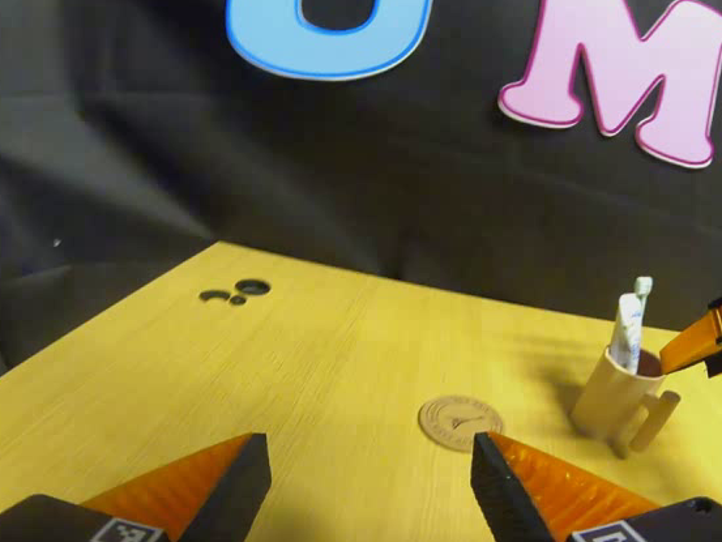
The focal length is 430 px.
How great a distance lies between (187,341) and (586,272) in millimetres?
591

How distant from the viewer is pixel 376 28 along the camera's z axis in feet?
1.503

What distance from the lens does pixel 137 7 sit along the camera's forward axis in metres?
0.460

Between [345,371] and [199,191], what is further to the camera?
[199,191]

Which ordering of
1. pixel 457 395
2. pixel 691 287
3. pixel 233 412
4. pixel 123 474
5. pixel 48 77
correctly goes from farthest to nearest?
pixel 691 287, pixel 48 77, pixel 457 395, pixel 233 412, pixel 123 474

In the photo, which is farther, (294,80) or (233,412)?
(294,80)

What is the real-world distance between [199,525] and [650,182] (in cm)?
67.3

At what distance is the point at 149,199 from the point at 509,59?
1.975 feet

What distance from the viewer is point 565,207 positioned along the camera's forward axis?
55.9 centimetres

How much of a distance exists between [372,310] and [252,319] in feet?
0.553

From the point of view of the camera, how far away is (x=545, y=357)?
0.512 metres

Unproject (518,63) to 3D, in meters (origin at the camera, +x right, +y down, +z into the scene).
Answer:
(0.206, -0.309, 0.459)

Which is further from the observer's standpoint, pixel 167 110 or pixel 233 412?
pixel 167 110

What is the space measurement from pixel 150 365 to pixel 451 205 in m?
0.461

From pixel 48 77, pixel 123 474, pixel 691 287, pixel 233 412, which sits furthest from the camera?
pixel 691 287

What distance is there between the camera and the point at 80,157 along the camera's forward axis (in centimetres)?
55.2

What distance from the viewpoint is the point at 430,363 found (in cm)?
47.4

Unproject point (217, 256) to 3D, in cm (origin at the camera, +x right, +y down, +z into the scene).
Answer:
(-23.9, -2.6, 66.6)

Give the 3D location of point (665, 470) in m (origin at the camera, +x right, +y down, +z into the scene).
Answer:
(0.307, 0.237, 0.295)

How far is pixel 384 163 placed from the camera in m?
0.578

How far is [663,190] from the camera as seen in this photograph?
50.5cm

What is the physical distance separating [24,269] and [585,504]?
767 mm

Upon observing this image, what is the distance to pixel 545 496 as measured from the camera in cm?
9.6
